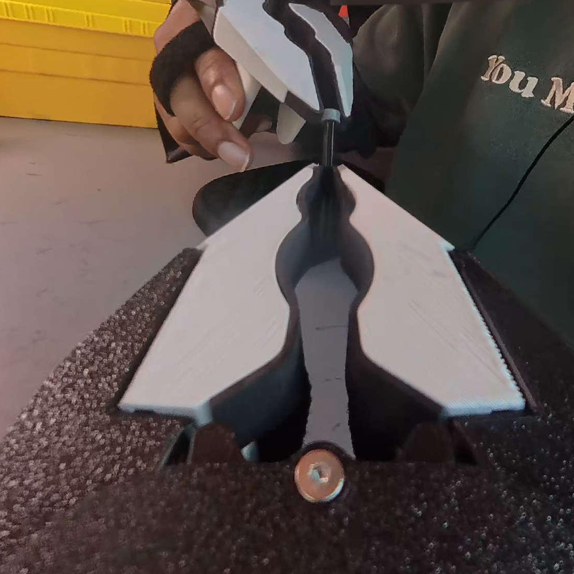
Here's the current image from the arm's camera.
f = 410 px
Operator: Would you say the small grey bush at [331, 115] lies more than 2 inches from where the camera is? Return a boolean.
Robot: True
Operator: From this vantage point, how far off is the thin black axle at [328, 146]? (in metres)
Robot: Roughly 0.138 metres from the viewpoint.
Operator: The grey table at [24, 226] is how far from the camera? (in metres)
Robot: Somewhere near 0.312 metres.
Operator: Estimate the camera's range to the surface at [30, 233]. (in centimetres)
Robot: Looks like 30.7 centimetres.
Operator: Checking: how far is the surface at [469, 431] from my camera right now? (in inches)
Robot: The camera is 2.5 inches from the surface at [469, 431].
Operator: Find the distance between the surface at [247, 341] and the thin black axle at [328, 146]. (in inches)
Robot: My estimate is 3.4 inches.
